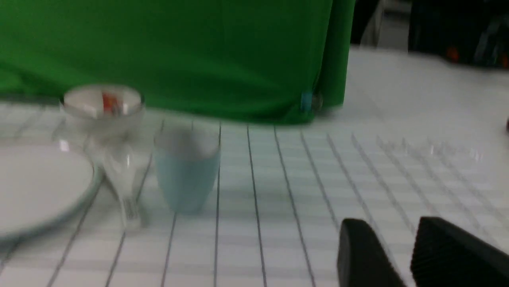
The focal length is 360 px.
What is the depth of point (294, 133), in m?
0.643
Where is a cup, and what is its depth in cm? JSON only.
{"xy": [187, 175], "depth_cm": 37.9}
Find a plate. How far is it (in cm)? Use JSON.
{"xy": [40, 187], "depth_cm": 41.3}
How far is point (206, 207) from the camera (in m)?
0.433
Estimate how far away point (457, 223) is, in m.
0.468
